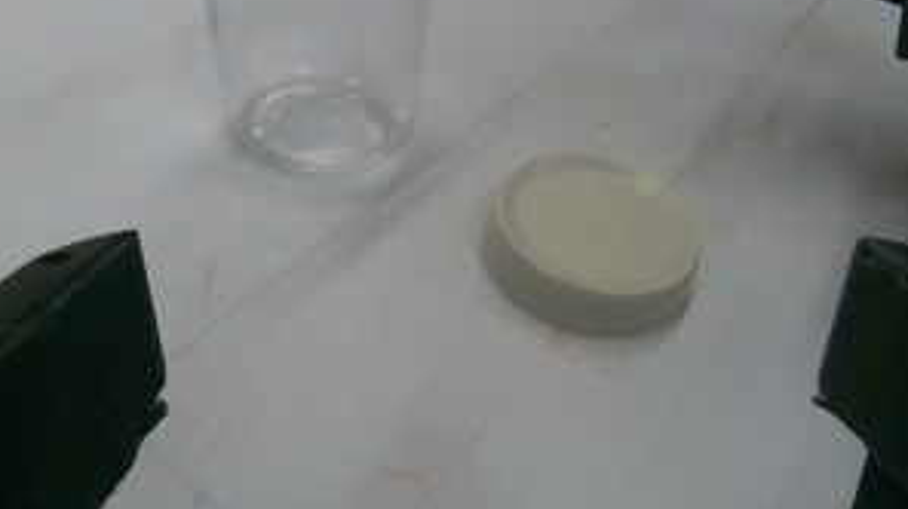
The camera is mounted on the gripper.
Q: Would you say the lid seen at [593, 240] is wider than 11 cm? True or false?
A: false
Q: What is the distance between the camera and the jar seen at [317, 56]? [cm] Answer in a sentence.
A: It's about 24.5 cm away.
